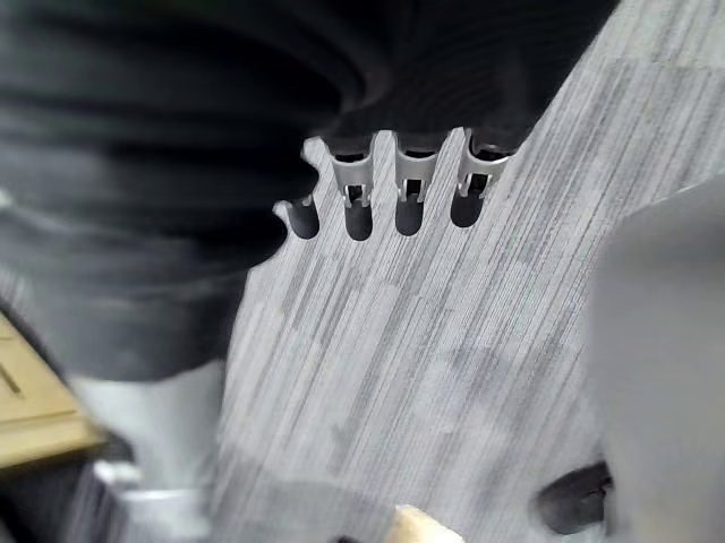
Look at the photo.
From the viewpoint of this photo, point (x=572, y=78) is 58 centimeters away.
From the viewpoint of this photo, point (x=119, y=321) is 6 centimeters away.
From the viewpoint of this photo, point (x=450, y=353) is 62 centimeters away.
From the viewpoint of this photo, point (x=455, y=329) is 62 centimeters away.
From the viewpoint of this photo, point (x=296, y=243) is 76 centimeters away.
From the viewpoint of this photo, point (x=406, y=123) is 8 centimeters away.
